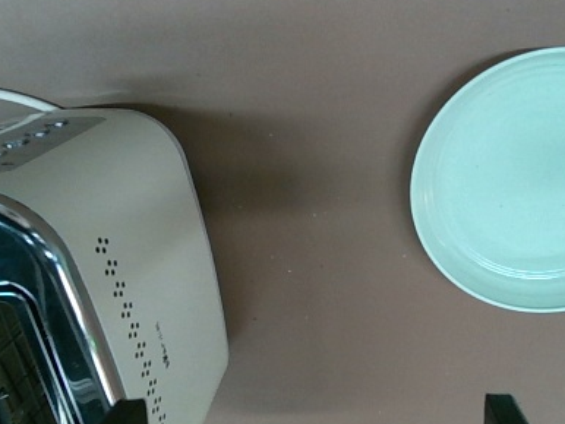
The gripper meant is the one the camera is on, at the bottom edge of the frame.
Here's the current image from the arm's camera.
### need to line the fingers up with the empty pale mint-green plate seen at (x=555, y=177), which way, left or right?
Right

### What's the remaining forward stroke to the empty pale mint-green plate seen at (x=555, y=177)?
~25.0 cm

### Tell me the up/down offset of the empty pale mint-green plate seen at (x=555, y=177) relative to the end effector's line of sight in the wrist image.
5.3 cm up

